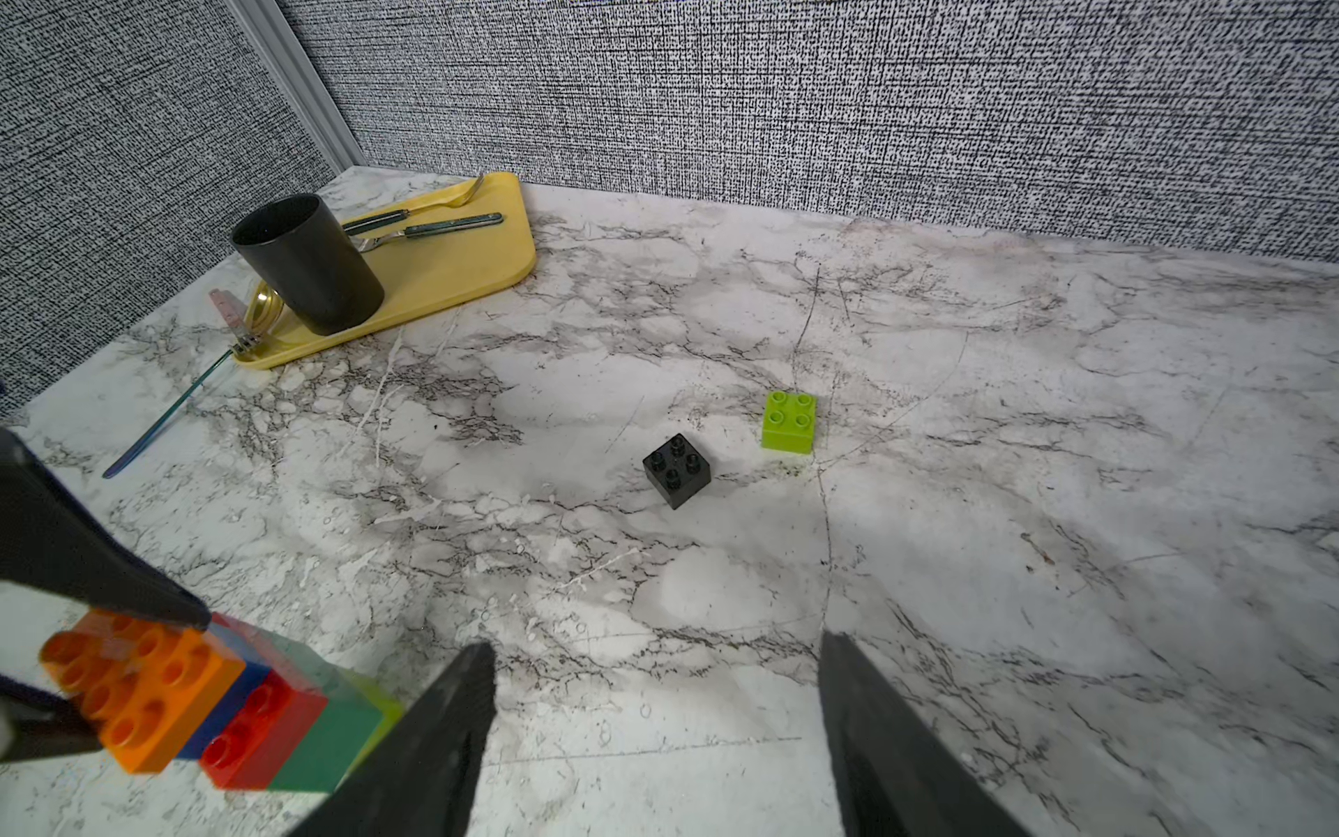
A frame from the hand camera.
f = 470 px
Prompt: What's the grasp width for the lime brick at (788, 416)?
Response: about 3.2 cm

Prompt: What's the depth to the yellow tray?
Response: about 50.8 cm

